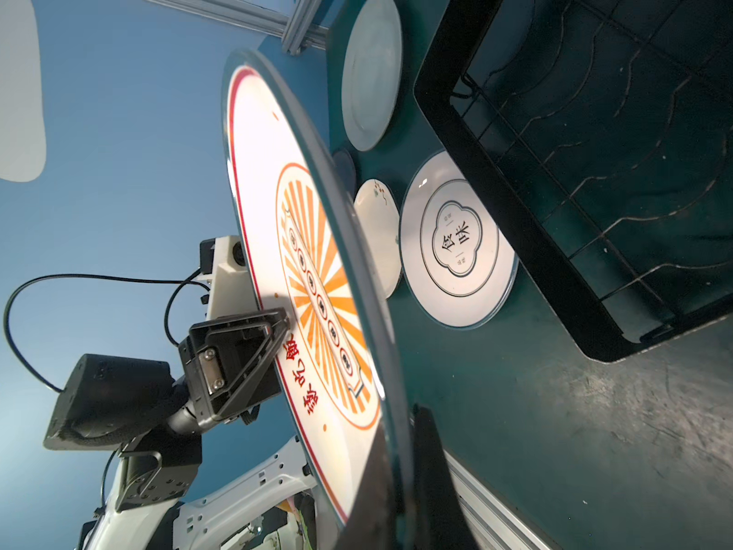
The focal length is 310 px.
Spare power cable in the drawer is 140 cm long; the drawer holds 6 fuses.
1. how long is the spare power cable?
The spare power cable is 140 cm long.
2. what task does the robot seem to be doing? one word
Racking
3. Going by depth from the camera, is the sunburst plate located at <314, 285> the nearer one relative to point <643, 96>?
yes
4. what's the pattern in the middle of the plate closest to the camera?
It has an orange and white sunburst of rays.
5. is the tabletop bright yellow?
No, the tabletop is dark green.
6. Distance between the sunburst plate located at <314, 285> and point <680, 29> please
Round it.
about 11 inches
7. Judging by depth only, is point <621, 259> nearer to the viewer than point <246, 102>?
no
